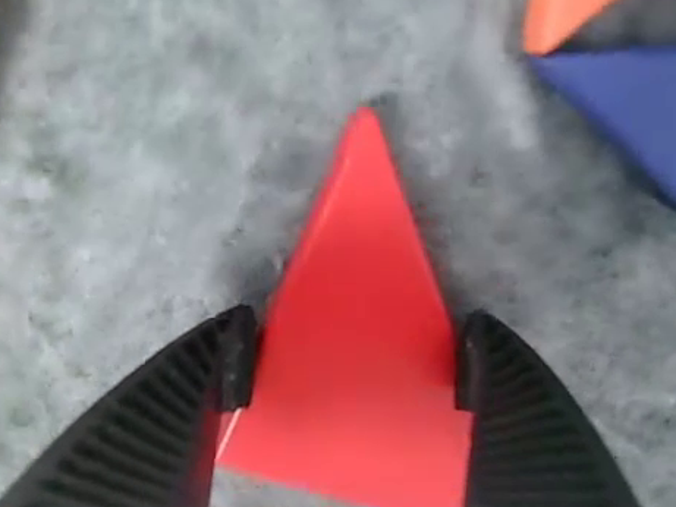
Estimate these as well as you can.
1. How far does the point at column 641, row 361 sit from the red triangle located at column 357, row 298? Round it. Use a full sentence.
The red triangle located at column 357, row 298 and the point at column 641, row 361 are 6cm apart.
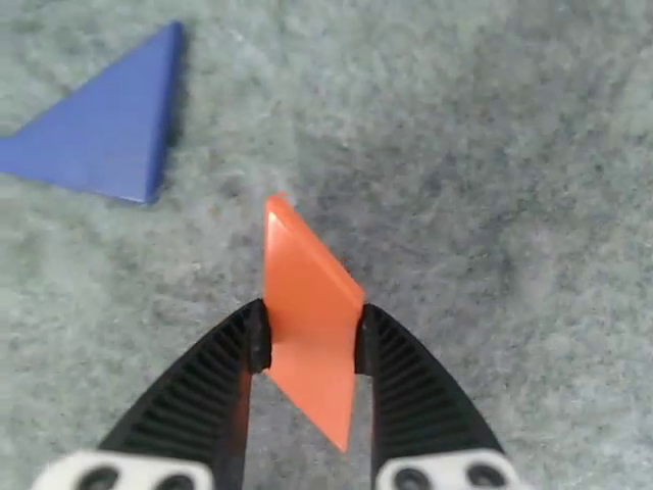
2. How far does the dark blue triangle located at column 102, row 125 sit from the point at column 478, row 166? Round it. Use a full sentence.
The point at column 478, row 166 and the dark blue triangle located at column 102, row 125 are 11cm apart.
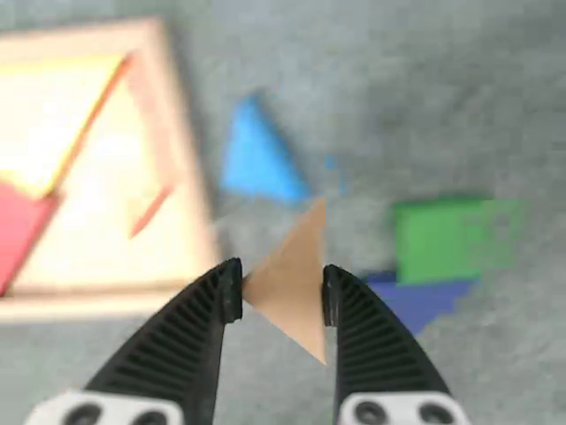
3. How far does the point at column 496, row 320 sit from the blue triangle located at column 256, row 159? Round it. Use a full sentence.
The blue triangle located at column 256, row 159 and the point at column 496, row 320 are 14cm apart.
